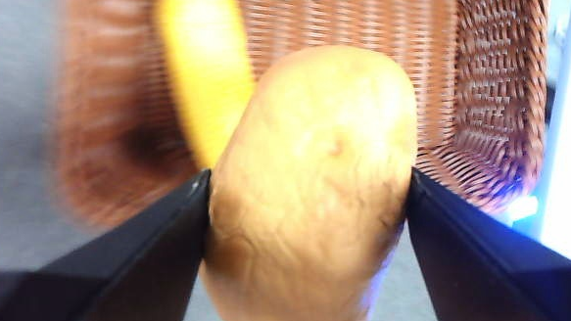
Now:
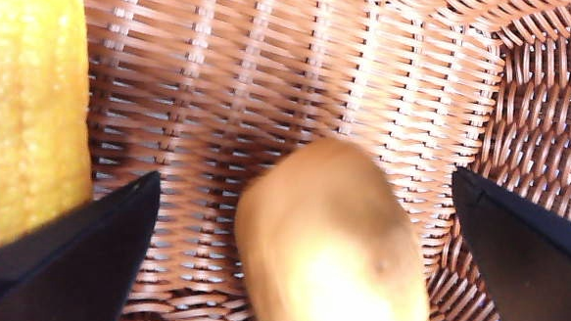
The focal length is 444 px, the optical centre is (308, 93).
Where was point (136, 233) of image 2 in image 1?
on the gripper
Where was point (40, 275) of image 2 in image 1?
on the gripper
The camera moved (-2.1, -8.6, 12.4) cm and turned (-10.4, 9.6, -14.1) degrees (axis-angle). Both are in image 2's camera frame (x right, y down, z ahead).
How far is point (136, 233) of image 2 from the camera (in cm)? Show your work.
In image 1: it moves with the camera, so can't triangulate
Depth by eye ≈ 11.5 cm
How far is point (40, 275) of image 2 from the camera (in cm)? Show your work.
In image 1: it moves with the camera, so can't triangulate
Depth by eye ≈ 8.1 cm
